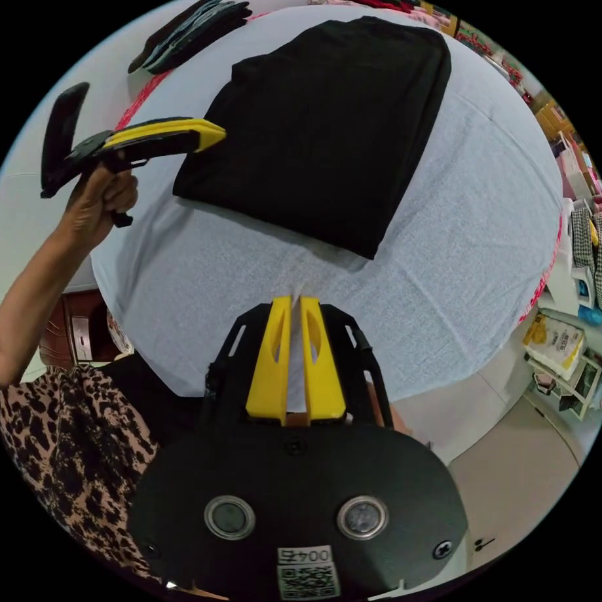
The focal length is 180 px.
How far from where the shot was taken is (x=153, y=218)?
0.805ft

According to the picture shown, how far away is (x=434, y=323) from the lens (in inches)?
6.61

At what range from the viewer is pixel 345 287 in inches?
7.37

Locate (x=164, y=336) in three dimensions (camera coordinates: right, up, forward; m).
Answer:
(-0.244, -0.060, 0.268)

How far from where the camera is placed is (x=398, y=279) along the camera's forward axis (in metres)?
0.17

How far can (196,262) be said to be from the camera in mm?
229

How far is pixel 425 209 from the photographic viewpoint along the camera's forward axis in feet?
0.51

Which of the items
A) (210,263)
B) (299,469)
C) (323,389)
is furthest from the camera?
(210,263)

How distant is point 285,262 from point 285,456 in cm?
18.1

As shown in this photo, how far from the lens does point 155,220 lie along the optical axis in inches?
9.61

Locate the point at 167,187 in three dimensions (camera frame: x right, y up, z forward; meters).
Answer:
(-0.229, 0.200, 0.231)

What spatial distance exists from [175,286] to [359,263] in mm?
265

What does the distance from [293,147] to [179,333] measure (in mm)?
311

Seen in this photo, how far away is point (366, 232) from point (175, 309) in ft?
0.95

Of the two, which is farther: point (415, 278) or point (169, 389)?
point (169, 389)

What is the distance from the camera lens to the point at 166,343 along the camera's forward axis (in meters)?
0.27

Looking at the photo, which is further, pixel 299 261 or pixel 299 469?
pixel 299 261

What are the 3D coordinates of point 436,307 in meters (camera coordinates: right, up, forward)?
(0.146, -0.005, 0.165)

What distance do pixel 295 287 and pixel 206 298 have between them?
0.423 feet

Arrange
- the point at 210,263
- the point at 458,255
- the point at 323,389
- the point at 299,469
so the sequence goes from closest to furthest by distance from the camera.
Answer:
the point at 299,469, the point at 323,389, the point at 458,255, the point at 210,263

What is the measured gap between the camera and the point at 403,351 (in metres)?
0.18

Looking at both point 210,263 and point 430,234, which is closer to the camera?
point 430,234

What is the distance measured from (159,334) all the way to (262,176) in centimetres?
30.8
